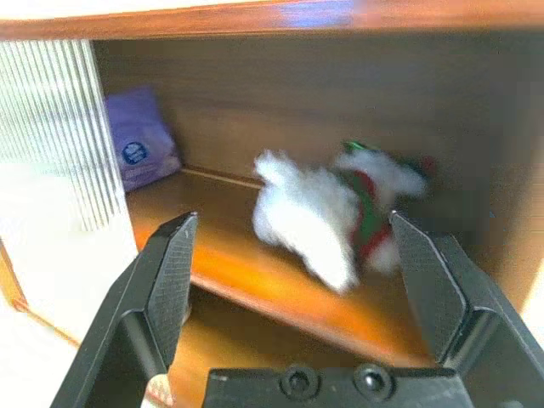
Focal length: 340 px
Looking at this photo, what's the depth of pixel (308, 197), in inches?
10.5 inches
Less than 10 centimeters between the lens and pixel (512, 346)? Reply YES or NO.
YES
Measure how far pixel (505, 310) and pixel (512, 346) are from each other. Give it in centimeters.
0.7 centimeters
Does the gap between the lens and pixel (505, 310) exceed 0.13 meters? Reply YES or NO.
NO
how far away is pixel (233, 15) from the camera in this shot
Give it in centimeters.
13.7 centimeters
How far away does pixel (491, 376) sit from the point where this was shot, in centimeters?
7.0 centimeters
